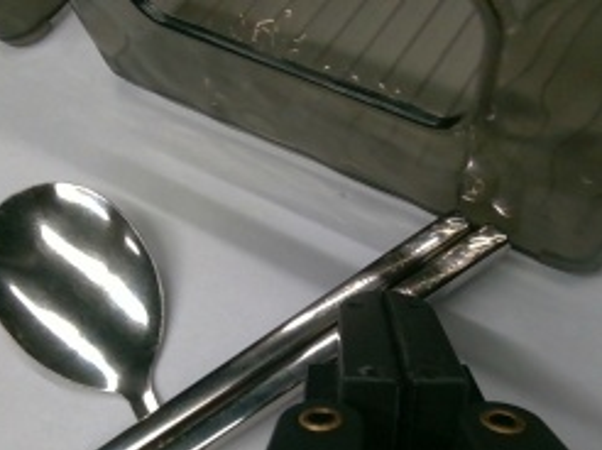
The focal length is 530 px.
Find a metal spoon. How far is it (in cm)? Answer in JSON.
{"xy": [67, 267], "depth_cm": 12.0}
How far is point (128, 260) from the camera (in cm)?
12.4
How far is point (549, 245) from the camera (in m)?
0.11
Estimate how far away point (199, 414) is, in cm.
9.5
